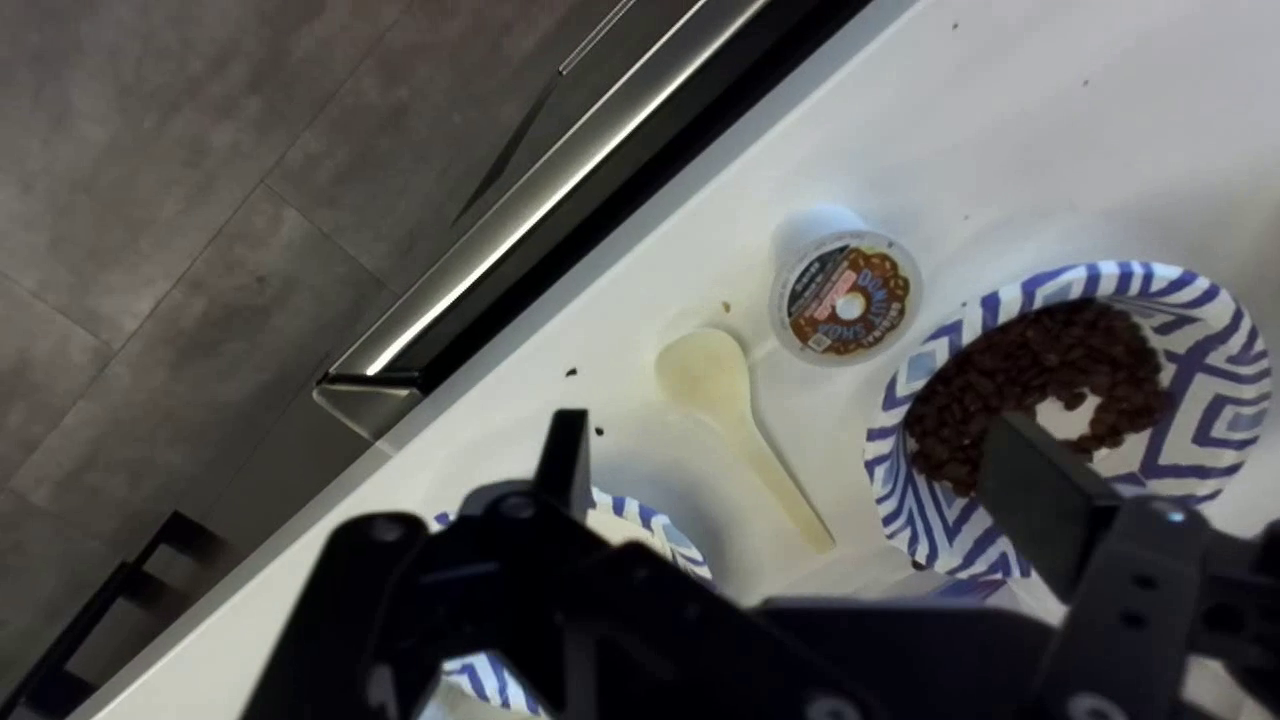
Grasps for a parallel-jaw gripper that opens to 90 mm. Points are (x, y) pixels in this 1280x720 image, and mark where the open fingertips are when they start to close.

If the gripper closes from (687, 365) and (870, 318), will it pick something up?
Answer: No

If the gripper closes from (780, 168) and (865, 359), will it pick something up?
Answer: Yes

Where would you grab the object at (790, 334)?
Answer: [[740, 316], [923, 219]]

